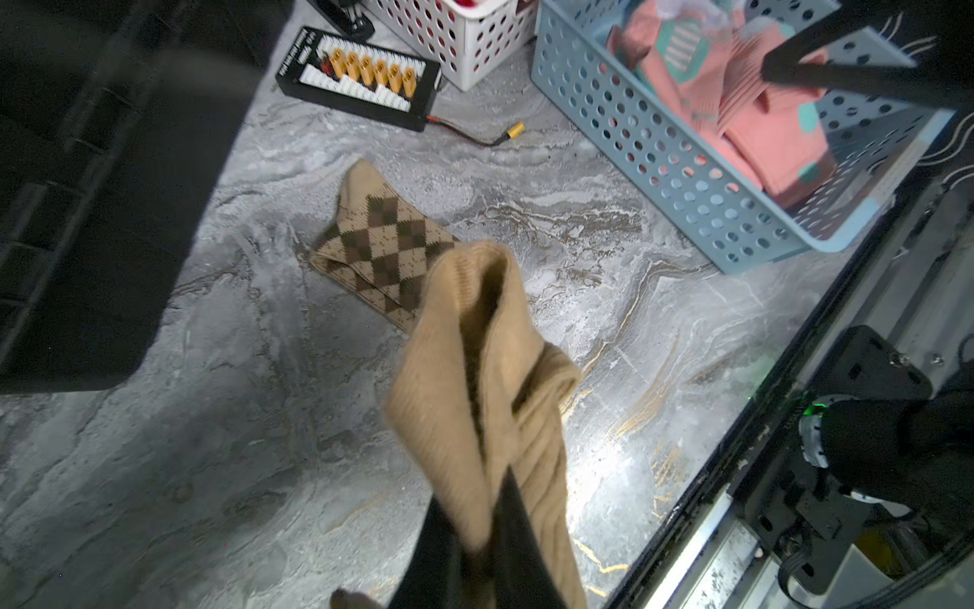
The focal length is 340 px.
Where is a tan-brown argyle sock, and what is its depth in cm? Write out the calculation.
Position in the image: (379, 248)
Edge pixels: (350, 291), (411, 205)
Size in pixels = sqrt((411 - 350)^2 + (291 - 205)^2) = 105 px
True size: about 8.4 cm
Depth = focal length * true size / size in pixels = 340 * 8.4 / 105 = 27.2 cm
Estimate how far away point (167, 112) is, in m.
0.230
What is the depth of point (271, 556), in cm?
22.9
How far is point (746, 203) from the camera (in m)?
0.249
